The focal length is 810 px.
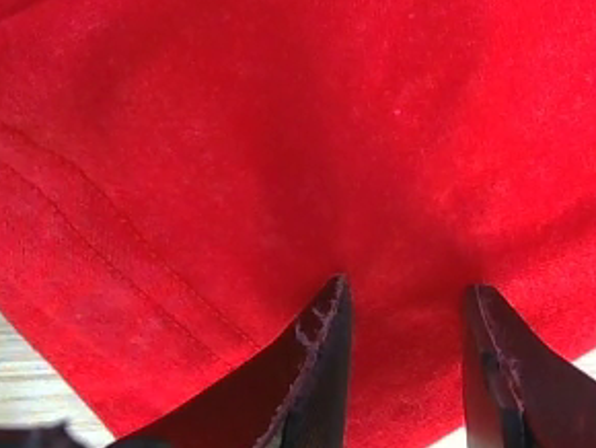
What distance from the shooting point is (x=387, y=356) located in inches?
6.23

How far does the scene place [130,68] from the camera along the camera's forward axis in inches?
4.94

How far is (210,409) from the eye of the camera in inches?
3.60

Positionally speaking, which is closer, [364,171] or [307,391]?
[307,391]

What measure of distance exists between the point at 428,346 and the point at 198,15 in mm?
77

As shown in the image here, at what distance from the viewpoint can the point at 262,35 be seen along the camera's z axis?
4.93 inches

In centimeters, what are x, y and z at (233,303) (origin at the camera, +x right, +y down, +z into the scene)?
(-1.1, 1.4, 14.8)

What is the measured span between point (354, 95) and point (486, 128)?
0.024 metres

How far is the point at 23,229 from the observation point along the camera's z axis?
135mm

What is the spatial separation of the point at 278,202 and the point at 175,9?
0.036m

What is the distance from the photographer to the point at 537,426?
80mm

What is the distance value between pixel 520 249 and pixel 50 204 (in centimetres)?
8.2

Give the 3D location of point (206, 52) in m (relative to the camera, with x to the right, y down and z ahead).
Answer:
(-0.014, -0.026, 0.126)

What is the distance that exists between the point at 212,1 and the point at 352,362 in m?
0.074

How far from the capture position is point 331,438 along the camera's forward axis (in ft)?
0.362

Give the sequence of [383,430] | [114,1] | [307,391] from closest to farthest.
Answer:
1. [307,391]
2. [114,1]
3. [383,430]

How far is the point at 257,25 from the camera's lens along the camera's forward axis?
0.124 meters

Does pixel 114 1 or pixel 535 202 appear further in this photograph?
pixel 535 202

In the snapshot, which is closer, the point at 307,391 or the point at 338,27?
the point at 307,391

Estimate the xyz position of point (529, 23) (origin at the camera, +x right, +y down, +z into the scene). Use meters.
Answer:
(0.038, -0.033, 0.128)

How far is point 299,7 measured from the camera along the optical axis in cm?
12.3

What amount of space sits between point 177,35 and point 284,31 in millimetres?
16

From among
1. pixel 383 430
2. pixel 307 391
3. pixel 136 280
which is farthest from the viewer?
pixel 383 430
